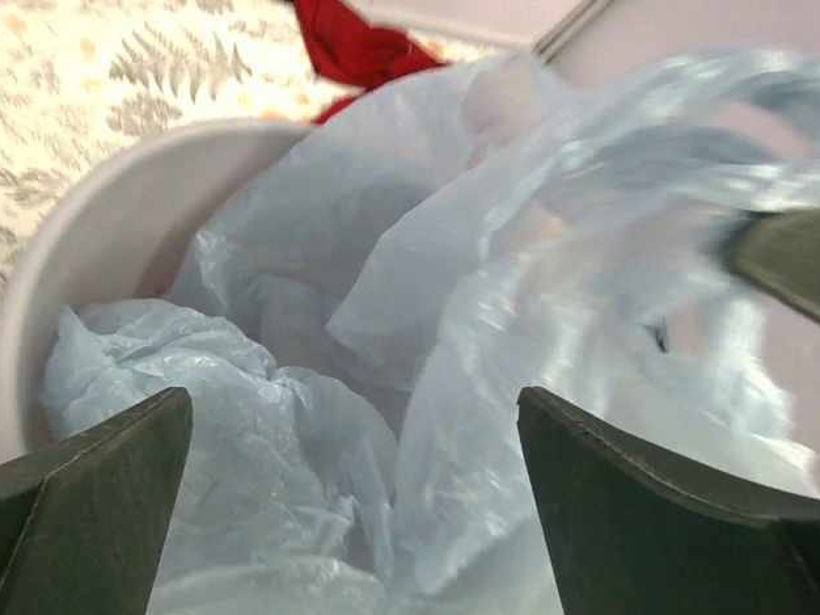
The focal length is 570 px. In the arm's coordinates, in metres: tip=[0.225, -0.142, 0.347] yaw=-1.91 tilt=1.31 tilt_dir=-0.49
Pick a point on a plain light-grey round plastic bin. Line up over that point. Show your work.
Plain light-grey round plastic bin: at (110, 241)
Where the gripper would land: (138, 499)
Error right in the picture ≈ -0.061 m
Error up in the picture ≈ 0.083 m
Picture right, in the arm's axes = (cos(yaw), sin(yaw)) = (cos(-1.91), sin(-1.91)) = (-0.333, -0.943)
Picture up, in the arm's axes = (-sin(yaw), cos(yaw)) = (0.943, -0.333)
Move = error right * picture right + error up * picture up = -0.061 * (-0.333, -0.943) + 0.083 * (0.943, -0.333) = (0.099, 0.030) m
Goal = tip + move = (0.225, -0.142) + (0.099, 0.030) = (0.324, -0.112) m
Length of the move = sqrt(0.099^2 + 0.030^2) = 0.103 m
Lined up before the move (within 0.02 m)? 0.103 >= 0.02, so no
